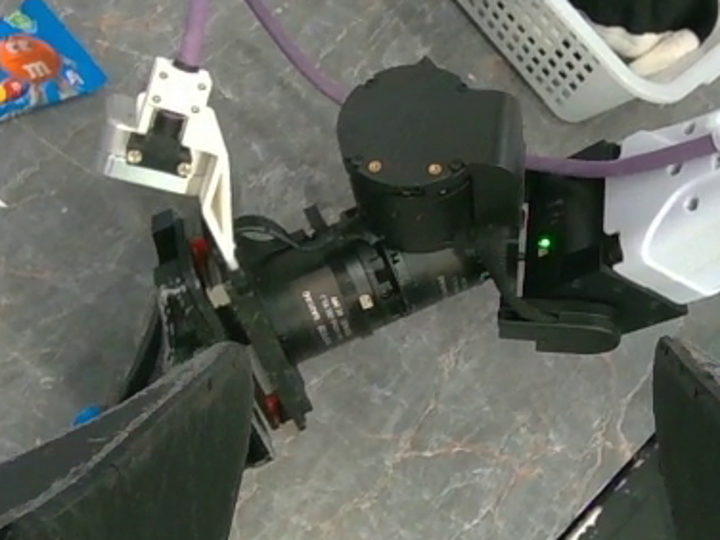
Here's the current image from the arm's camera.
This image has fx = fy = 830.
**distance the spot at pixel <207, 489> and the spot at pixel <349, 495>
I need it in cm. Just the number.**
33.3

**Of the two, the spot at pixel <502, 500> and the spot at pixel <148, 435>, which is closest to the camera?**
spot at pixel <148, 435>

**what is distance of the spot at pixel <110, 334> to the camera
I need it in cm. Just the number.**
44.3

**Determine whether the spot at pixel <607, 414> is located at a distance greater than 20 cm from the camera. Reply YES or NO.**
YES

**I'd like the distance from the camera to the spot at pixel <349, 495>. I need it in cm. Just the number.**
44.7

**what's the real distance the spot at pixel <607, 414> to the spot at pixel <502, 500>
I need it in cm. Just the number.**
9.5

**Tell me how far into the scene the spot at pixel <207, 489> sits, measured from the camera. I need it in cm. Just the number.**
12.6

